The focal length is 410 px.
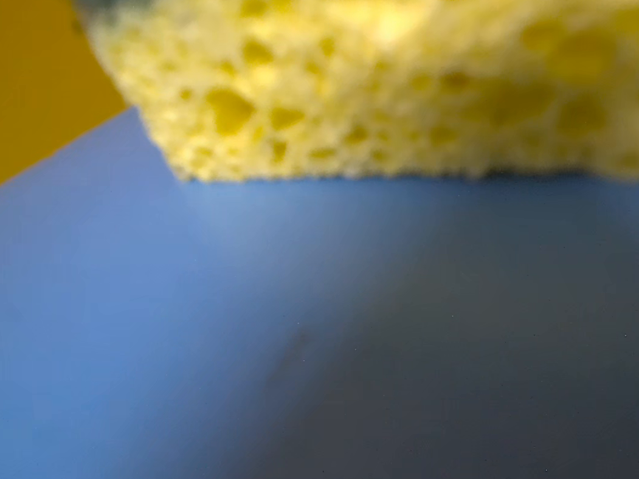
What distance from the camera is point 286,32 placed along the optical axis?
0.051 metres

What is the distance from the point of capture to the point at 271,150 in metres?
0.060

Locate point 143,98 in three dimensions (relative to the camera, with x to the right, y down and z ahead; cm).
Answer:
(-2.4, -1.8, 6.5)

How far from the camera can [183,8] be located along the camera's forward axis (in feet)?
0.190

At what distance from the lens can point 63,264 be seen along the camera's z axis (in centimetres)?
7.1

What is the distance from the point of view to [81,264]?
7.0 cm

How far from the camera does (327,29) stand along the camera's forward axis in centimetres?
4.9

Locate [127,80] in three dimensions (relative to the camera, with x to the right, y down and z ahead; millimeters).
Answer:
(-26, -20, 65)

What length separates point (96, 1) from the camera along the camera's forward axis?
0.064 meters

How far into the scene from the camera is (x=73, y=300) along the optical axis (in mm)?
64

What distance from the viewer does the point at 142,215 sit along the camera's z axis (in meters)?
0.076

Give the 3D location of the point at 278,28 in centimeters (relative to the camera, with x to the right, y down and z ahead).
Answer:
(-0.4, -2.2, 5.1)
